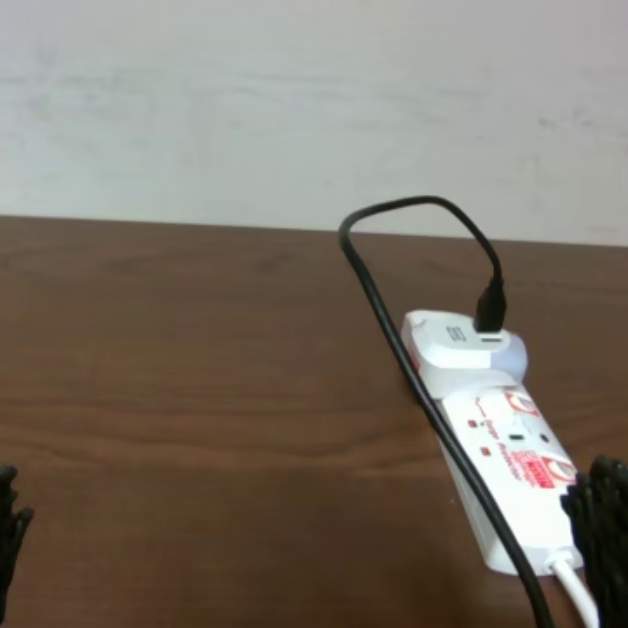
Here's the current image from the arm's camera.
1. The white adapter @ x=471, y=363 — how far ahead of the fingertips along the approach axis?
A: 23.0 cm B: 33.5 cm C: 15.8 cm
A
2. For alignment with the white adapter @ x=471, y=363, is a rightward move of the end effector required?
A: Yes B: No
A
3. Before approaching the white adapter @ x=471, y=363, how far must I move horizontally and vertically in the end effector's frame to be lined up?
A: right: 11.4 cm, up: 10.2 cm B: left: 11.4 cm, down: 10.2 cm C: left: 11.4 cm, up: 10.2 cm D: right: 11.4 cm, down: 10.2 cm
D
